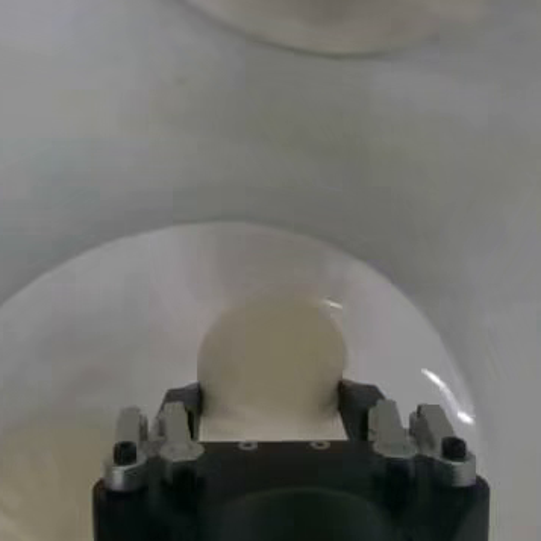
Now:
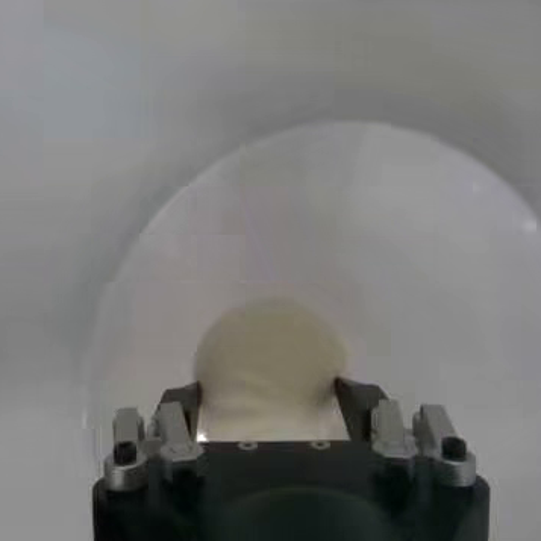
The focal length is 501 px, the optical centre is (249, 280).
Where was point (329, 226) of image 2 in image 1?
[198, 333]
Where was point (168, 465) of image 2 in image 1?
on the gripper
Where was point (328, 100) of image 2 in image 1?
[205, 184]
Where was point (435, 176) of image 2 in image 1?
[323, 278]
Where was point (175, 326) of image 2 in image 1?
[0, 457]
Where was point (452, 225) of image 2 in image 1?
[343, 331]
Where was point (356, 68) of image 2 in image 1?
[241, 148]
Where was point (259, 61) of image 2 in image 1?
[123, 138]
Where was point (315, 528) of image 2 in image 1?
on the gripper
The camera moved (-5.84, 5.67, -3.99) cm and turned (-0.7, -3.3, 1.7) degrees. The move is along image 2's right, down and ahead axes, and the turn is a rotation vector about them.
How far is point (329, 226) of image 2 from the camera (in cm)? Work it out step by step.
Same point in image 1: (198, 333)
Lens distortion: small
Without the rotation = (198, 333) rotated by (0.7, 3.3, -1.7) degrees = (229, 328)
Disparity in y = 328 - 226 = 102 px
Pixels from centre = 328 - 280 = 48 px
Depth = (focal length * move down - pixels from centre * move ahead) / disparity = (501 * 5.67 - 48 * (-3.99)) / 102 = (2840.67 - (-191.52)) / 102 = 3032.19 / 102 = 29.7 cm
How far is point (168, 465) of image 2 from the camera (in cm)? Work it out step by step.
Same point in image 1: it moves with the camera, so can't triangulate
Depth by eye: about 15.0 cm
